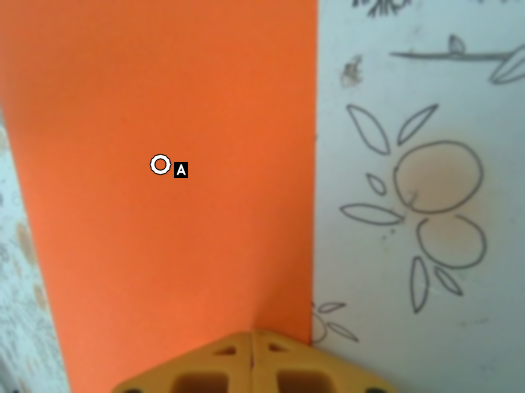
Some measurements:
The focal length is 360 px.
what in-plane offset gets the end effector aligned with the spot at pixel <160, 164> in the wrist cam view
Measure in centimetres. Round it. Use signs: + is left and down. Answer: 3, -4
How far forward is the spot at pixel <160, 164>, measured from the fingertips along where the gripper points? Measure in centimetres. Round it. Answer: 3
